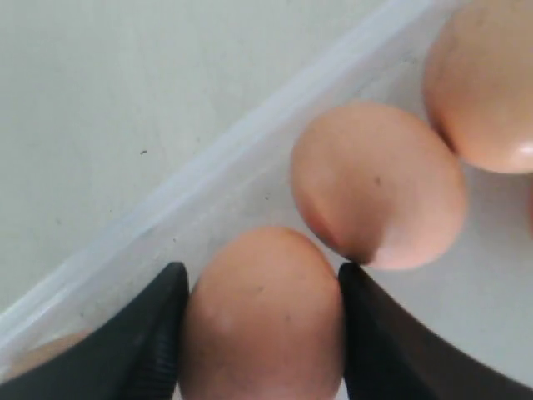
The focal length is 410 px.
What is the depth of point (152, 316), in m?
0.087
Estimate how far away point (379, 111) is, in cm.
11.6
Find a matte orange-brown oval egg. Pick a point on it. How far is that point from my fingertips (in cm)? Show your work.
Where the fingertips would meet: pixel (263, 292), depth ≈ 12.0 cm
Matte orange-brown oval egg: pixel (380, 192), depth ≈ 10.7 cm
Ahead = object depth − fingertip depth = 10.7 − 12.0 = -1.3 cm
Right of the fingertips ≈ 3.1 cm
Down from the fingertips ≈ -3.0 cm
Total distance = √(ahead² + right² + down²) = √((-1.3)² + 3.1² + (-3.0)²) = 4.5 cm
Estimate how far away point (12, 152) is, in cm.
15.9
